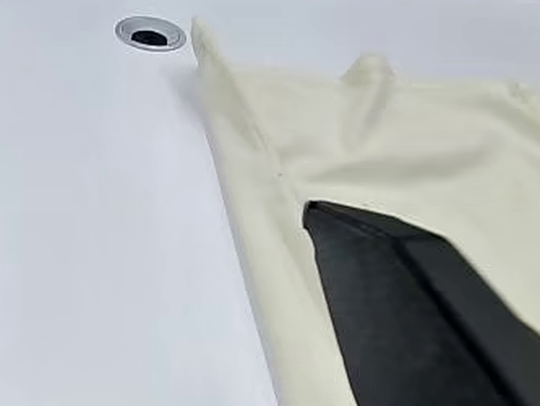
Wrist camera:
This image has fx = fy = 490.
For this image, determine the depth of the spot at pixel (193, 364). 20.4 centimeters
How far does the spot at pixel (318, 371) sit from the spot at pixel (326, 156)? 17.1 centimeters
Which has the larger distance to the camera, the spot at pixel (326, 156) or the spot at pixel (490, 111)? the spot at pixel (490, 111)
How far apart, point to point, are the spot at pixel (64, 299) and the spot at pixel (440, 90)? 39.1 centimeters
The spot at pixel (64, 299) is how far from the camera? 20.8 centimeters
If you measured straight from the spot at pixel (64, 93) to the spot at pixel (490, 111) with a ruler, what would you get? 36.0 centimeters
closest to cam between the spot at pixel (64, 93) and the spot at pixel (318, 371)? the spot at pixel (318, 371)
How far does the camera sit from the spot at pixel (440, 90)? 48.0 centimeters
